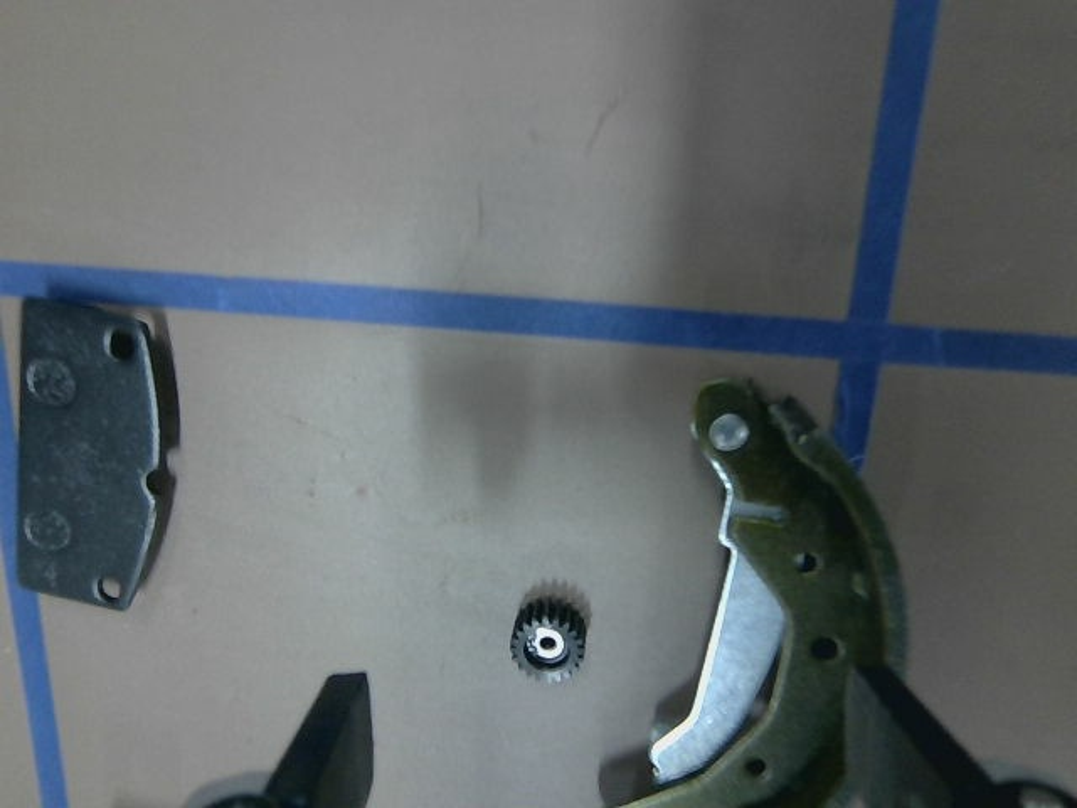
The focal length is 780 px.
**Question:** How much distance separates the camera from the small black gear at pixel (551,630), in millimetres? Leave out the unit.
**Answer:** 223

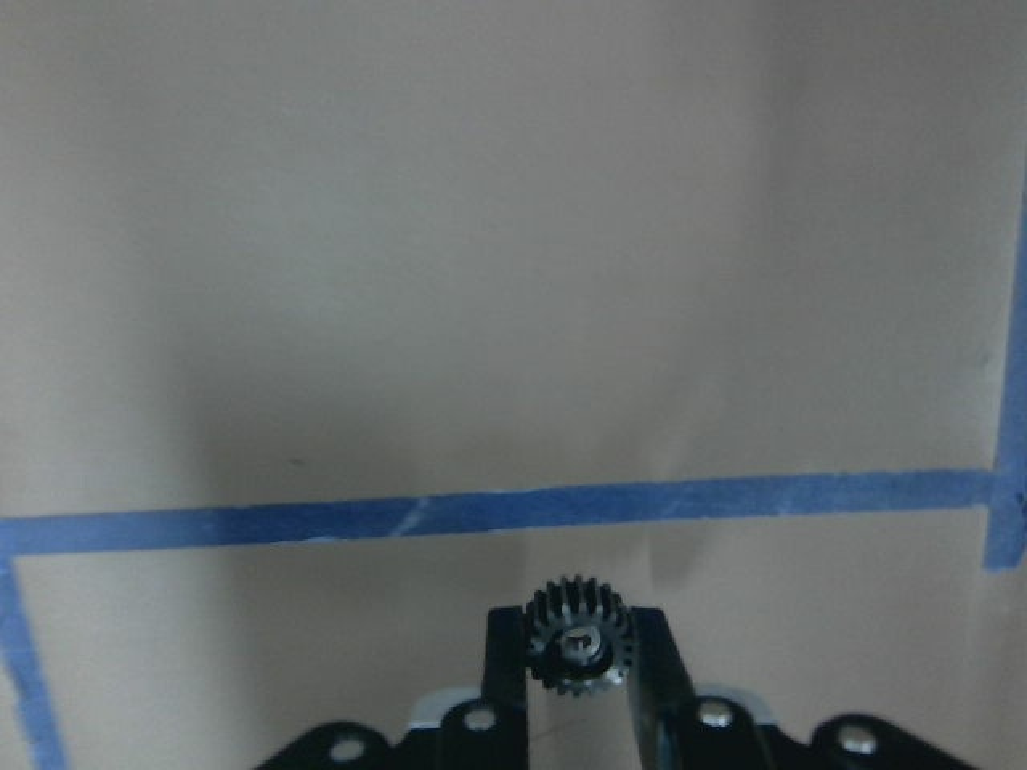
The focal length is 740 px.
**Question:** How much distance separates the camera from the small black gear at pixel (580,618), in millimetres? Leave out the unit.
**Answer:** 146

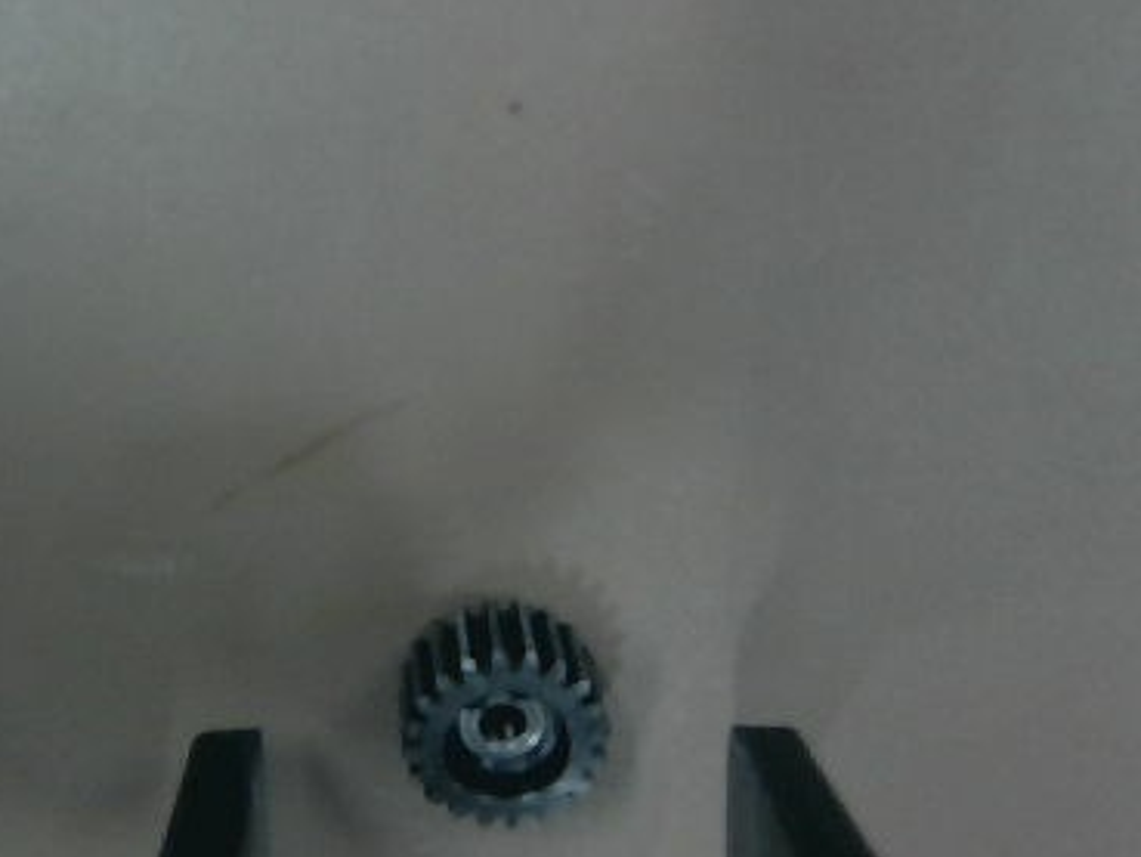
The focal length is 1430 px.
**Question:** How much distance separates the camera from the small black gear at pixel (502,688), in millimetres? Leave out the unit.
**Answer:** 151

